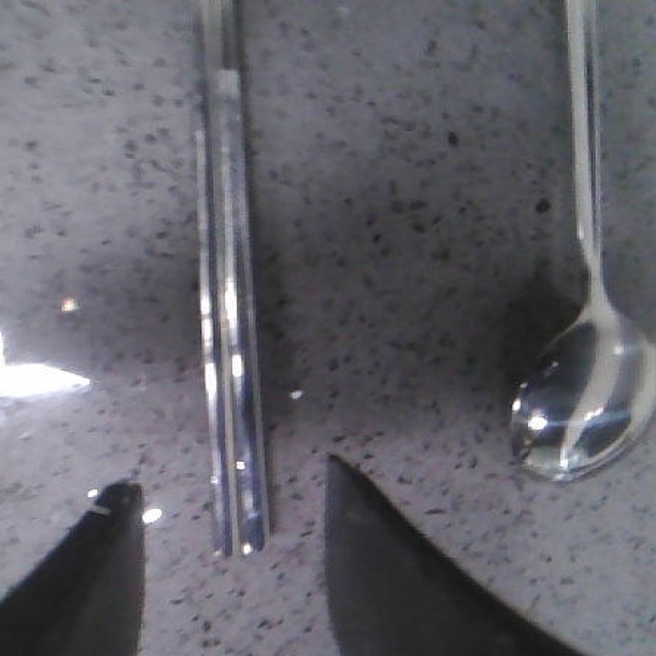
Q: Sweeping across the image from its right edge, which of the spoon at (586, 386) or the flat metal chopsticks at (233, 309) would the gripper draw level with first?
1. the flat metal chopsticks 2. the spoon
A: 2. the spoon
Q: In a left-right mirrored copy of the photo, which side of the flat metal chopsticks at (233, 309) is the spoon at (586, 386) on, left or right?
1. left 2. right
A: 1. left
